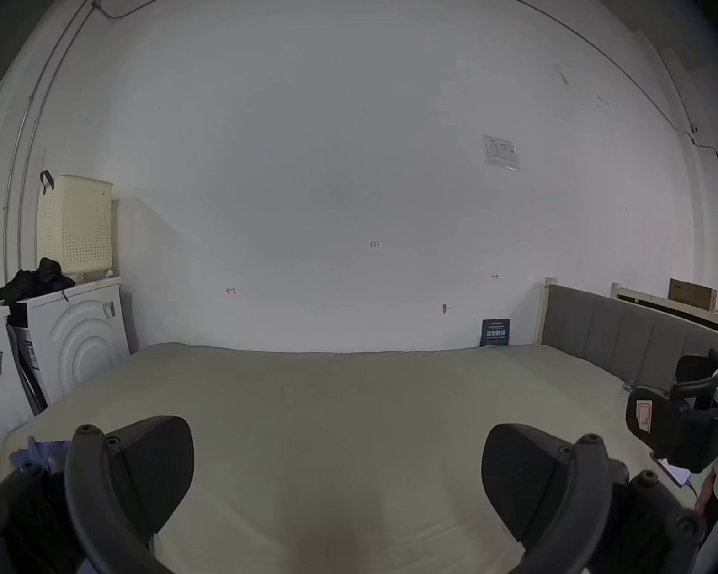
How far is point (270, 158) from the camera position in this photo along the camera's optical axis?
3.309 feet

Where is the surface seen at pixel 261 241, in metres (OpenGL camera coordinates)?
(-0.418, 0.201, -1.059)

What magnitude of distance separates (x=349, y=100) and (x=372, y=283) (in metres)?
0.859

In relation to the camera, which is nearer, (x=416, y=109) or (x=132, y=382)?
(x=132, y=382)

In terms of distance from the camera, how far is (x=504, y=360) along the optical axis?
976mm

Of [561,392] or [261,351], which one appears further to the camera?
[261,351]

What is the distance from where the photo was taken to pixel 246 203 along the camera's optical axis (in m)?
1.027

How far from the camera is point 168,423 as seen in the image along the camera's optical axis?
0.062 meters

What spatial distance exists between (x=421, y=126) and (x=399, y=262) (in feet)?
2.165

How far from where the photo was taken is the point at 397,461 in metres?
0.456

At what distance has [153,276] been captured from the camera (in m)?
1.022

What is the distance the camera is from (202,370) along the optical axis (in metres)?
0.821

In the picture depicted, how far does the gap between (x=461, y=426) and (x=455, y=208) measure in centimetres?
92.0

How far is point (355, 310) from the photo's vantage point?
1.138m

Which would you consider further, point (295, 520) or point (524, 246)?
point (524, 246)

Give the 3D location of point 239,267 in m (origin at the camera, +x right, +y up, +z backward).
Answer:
(-0.527, 0.091, -1.064)

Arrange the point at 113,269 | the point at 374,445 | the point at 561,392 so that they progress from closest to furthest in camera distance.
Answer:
the point at 374,445 < the point at 561,392 < the point at 113,269

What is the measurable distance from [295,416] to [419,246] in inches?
33.61

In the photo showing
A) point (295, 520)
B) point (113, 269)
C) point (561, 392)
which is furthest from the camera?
point (113, 269)

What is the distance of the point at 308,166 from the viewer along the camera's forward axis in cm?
103.2

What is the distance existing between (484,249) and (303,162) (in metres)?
0.922

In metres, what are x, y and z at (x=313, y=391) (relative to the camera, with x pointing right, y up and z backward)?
(-0.139, -0.326, -0.756)

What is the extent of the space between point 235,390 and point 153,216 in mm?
964
